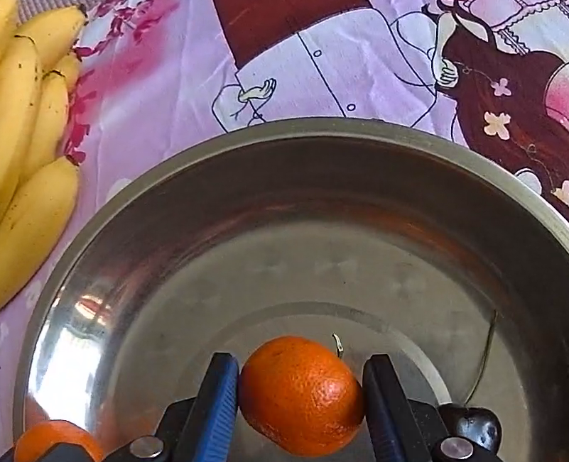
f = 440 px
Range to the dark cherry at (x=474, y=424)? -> around 11.9 cm
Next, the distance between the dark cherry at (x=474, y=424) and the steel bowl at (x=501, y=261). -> around 5.7 cm
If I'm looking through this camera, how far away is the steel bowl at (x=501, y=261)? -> around 13.9 cm
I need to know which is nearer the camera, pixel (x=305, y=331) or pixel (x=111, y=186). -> pixel (x=305, y=331)
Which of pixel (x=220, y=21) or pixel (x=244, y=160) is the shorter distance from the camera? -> pixel (x=244, y=160)
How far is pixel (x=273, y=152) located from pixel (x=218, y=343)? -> around 7.7 cm
